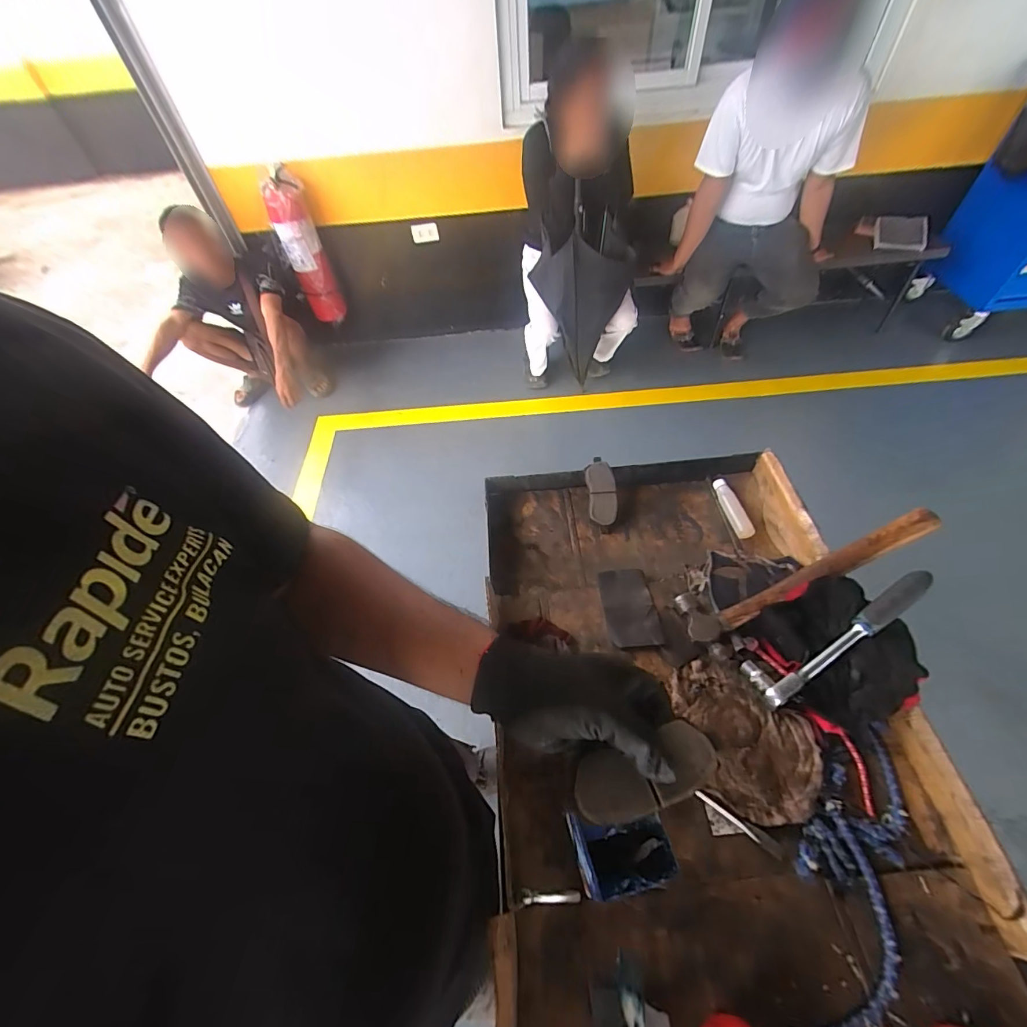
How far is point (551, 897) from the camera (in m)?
0.417
